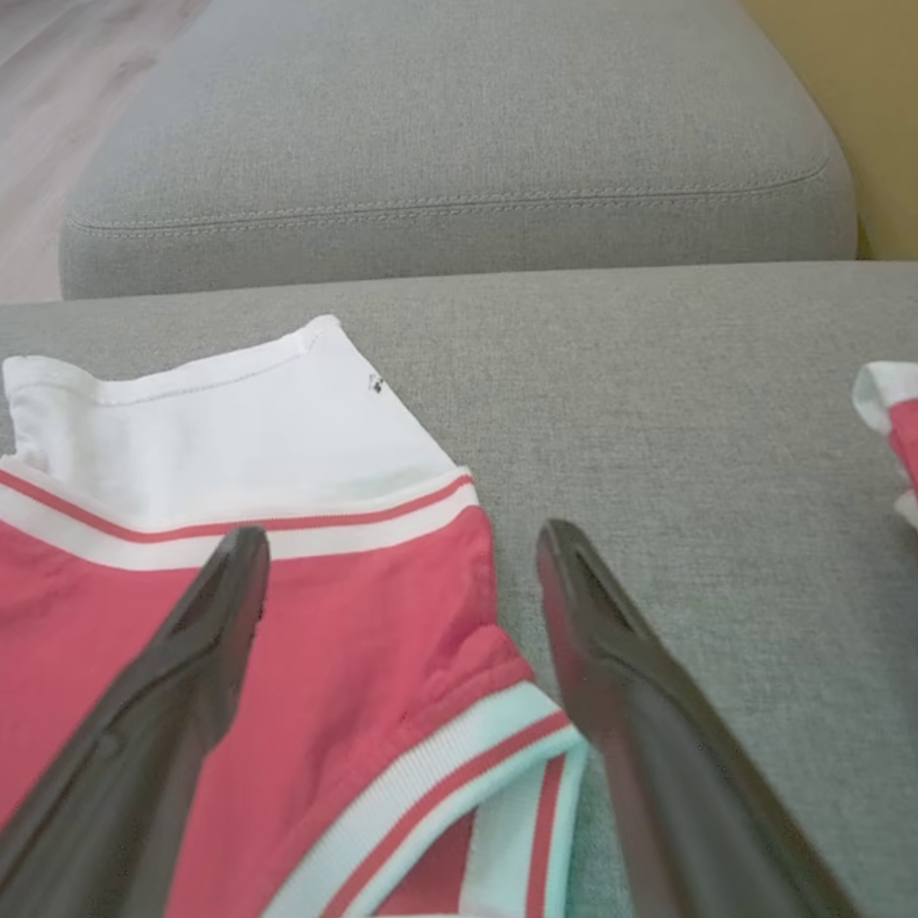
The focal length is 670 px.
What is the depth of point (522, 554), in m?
0.18
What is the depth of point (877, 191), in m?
0.44
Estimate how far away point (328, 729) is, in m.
0.15
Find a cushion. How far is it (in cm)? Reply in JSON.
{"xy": [419, 112], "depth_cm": 43.6}
